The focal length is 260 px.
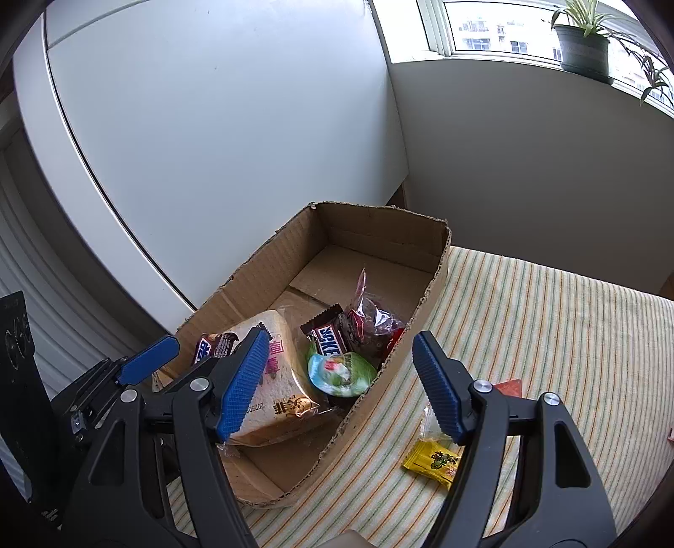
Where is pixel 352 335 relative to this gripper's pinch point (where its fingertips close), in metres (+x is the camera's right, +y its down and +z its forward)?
(0.009, 0.015, 0.060)

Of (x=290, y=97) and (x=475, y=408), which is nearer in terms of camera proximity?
(x=475, y=408)

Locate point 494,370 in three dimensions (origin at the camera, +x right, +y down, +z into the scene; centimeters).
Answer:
(12.2, 8.2, 16.4)

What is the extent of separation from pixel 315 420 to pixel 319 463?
0.146 ft

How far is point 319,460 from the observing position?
0.106 m

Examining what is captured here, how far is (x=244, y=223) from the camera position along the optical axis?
0.299 m

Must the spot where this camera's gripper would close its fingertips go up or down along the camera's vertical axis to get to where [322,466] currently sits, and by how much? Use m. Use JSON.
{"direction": "down", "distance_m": 0.081}

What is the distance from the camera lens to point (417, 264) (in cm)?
25.4

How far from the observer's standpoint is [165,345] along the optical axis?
156mm

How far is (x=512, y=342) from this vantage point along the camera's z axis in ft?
0.569

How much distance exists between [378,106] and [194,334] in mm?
539

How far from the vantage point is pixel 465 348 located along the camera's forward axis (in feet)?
0.611

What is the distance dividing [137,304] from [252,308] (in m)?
0.124

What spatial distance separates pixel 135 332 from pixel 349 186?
0.446 metres

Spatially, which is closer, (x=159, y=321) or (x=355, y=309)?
(x=355, y=309)

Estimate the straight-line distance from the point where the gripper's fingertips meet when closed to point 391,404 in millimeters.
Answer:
90

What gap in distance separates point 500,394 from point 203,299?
0.957 feet

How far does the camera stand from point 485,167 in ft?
1.743

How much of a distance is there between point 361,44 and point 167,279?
1.781 ft

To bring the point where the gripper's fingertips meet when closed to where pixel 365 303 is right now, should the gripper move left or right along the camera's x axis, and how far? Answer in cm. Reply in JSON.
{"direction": "right", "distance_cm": 2.0}

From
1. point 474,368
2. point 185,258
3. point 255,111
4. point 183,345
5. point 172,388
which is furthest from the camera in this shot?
point 255,111

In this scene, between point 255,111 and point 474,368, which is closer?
point 474,368

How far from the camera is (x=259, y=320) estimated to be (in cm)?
21.6

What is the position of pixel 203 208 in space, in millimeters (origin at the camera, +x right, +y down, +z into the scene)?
(-144, -61, 247)

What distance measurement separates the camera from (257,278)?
25.7 cm

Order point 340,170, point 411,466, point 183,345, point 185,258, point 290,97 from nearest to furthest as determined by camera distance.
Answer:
point 411,466
point 183,345
point 185,258
point 290,97
point 340,170

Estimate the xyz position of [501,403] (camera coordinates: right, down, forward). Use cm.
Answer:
(5.1, 4.3, 6.1)
